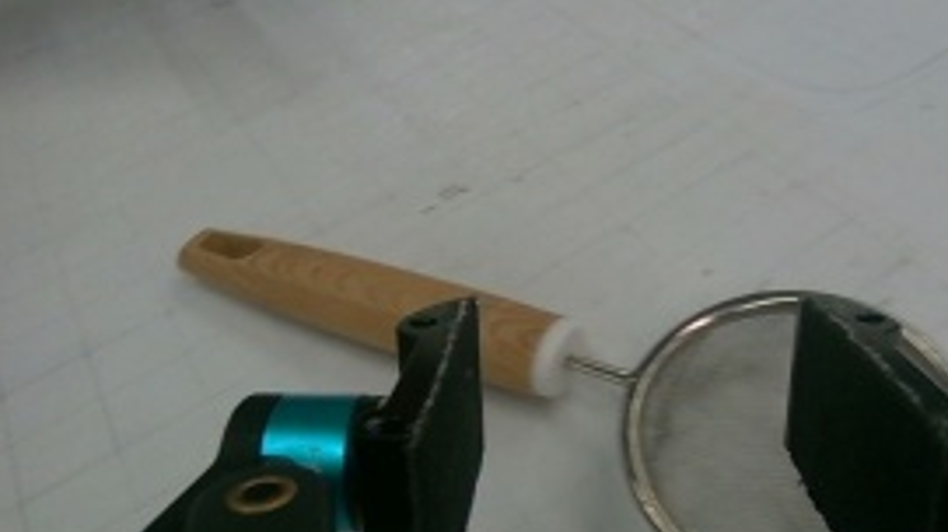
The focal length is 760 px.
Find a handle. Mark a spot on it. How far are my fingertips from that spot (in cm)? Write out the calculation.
Where the fingertips would meet: at (618, 372), depth ~ 11.2 cm
Handle: at (344, 295), depth ~ 18.7 cm
Ahead = object depth - fingertip depth = 18.7 - 11.2 = 7.5 cm
Right of the fingertips ~ -6.1 cm
Down from the fingertips ~ -1.4 cm
Total distance = sqrt(ahead**2 + right**2 + down**2) = sqrt(7.5**2 + (-6.1)**2 + (-1.4)**2) = 9.8 cm
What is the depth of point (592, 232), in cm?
21.2
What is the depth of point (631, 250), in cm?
20.6
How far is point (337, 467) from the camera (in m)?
0.075
